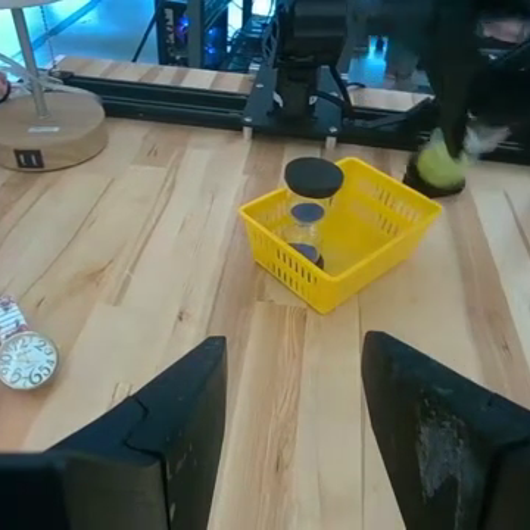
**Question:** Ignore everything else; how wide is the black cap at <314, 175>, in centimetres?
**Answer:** 4.5 centimetres wide.

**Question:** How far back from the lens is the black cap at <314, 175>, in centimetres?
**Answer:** I'd estimate 36.9 centimetres.

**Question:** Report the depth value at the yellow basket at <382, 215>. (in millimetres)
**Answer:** Depth: 469 millimetres.

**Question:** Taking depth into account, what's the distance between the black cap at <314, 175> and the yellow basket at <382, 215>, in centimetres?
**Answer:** About 12.9 centimetres.

